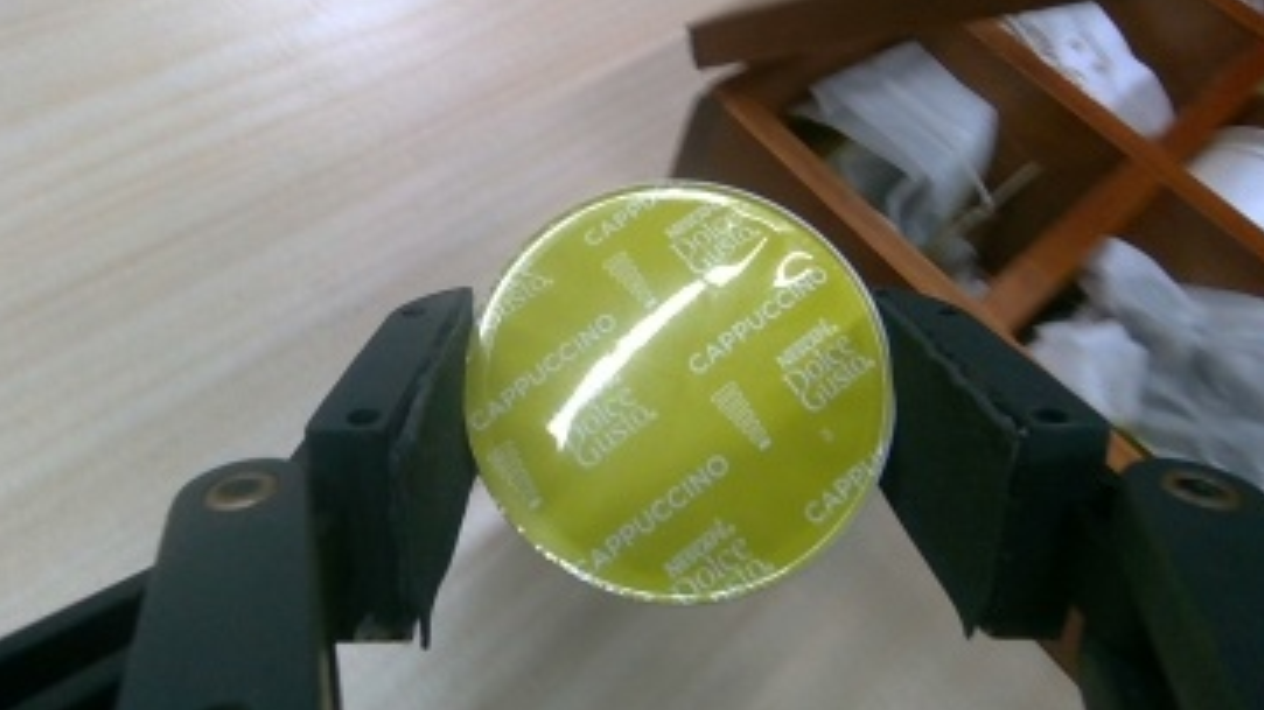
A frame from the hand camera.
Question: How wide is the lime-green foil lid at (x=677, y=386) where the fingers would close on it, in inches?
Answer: 1.8

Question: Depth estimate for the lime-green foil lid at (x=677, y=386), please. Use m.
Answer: 0.080

